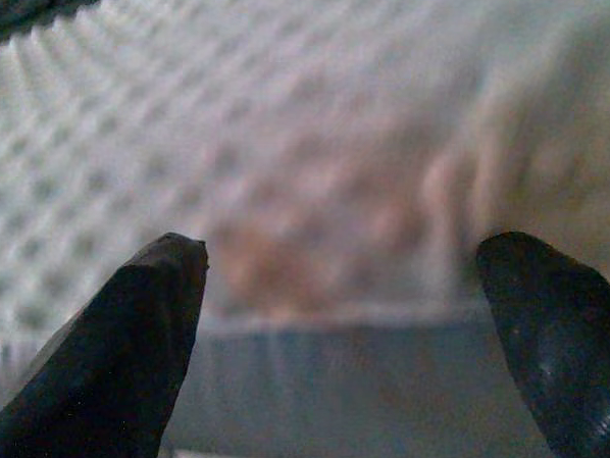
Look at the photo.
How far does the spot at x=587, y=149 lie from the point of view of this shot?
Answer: 96 millimetres
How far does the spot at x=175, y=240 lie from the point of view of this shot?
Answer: 94 millimetres
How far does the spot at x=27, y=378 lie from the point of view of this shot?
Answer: 63 millimetres
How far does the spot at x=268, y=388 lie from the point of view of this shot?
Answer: 131 millimetres
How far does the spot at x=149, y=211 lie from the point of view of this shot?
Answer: 132 millimetres
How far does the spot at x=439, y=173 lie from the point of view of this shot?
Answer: 103 millimetres
